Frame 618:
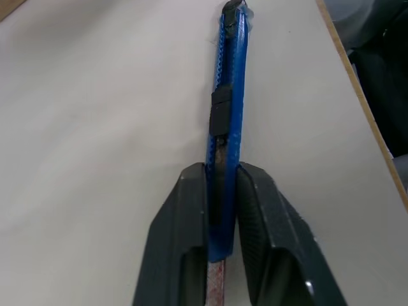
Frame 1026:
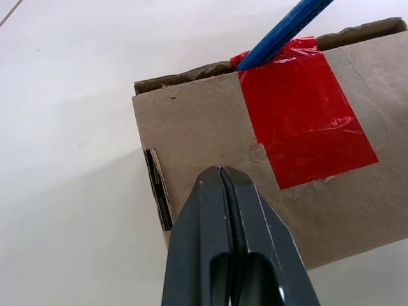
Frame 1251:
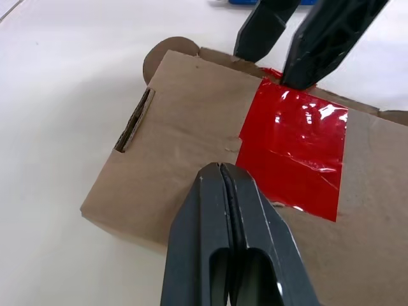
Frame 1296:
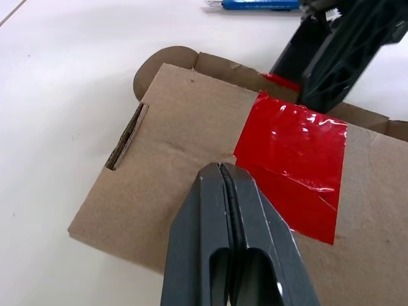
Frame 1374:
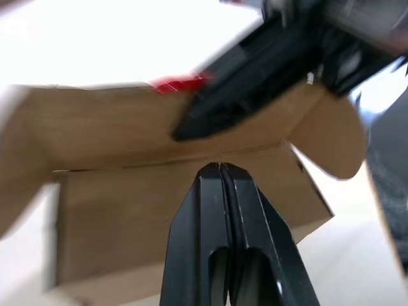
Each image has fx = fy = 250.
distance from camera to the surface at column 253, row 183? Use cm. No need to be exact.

About 7cm.

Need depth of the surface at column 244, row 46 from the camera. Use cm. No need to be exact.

About 13cm.

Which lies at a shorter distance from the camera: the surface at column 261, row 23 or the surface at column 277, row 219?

The surface at column 277, row 219.

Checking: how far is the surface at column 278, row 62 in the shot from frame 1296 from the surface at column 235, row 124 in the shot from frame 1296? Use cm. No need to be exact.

About 7cm.

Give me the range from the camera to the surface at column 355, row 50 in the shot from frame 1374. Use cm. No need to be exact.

About 10cm.

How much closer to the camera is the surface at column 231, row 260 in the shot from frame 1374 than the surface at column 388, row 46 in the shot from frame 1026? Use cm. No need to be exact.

6cm.

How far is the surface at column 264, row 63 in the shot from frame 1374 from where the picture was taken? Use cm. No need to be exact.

About 11cm.

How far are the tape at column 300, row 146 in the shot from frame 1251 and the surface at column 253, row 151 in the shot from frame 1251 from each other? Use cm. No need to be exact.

About 2cm.

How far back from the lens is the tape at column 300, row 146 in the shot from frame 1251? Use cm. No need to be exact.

About 11cm.

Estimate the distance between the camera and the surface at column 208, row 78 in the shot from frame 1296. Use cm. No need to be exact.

About 13cm.

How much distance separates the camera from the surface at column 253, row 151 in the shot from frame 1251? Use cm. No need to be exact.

About 11cm.

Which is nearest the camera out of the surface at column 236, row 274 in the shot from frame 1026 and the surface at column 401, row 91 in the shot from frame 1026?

The surface at column 236, row 274 in the shot from frame 1026.

